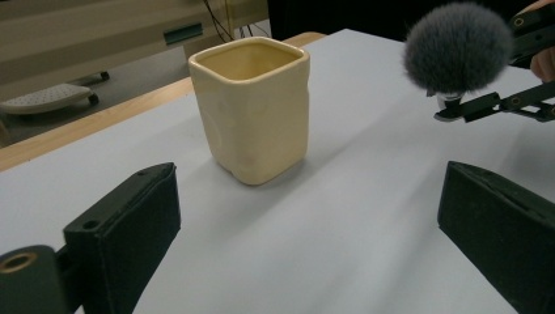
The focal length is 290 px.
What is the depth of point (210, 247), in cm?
22.3
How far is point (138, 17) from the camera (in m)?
1.257
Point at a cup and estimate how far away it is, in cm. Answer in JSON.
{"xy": [253, 109], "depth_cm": 21.1}
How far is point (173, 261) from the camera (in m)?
0.215
